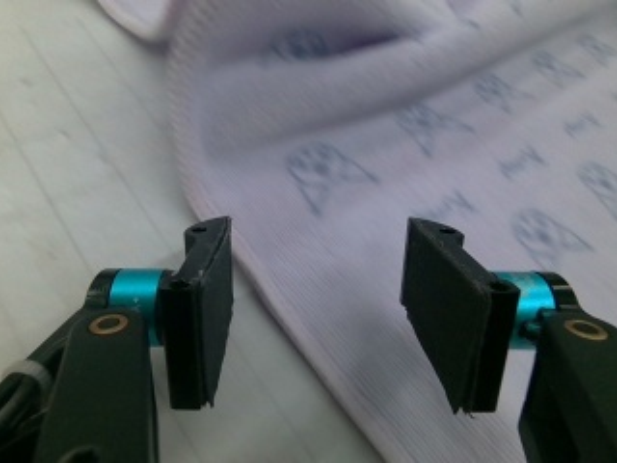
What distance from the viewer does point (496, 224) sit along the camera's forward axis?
0.15 m

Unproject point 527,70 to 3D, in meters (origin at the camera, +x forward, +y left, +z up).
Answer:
(0.224, -0.113, 0.083)

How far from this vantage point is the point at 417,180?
155mm

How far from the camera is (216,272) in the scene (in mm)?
79

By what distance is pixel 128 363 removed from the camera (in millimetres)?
57

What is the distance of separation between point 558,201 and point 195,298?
0.16m

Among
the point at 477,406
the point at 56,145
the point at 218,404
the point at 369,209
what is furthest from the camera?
the point at 369,209

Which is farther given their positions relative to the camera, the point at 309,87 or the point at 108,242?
the point at 309,87

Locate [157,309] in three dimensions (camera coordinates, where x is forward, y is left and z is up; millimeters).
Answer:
(72, 27, -14)

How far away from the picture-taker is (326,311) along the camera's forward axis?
0.12 m

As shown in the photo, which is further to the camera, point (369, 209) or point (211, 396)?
point (369, 209)

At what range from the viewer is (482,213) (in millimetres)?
156

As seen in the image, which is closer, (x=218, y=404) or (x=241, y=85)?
(x=218, y=404)

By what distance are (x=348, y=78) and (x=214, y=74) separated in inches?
2.05

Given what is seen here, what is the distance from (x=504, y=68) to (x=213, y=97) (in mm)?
157

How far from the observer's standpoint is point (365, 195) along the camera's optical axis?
0.14m

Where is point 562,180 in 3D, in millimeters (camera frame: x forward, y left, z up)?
(182, -105, 21)

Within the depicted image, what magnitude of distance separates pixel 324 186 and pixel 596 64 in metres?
0.21

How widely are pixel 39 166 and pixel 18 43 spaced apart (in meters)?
0.06

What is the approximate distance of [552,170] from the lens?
18.3cm

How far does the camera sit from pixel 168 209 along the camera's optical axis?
0.12 m

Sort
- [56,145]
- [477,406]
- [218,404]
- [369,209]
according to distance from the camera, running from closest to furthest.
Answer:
[477,406], [218,404], [56,145], [369,209]

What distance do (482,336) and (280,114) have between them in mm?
98
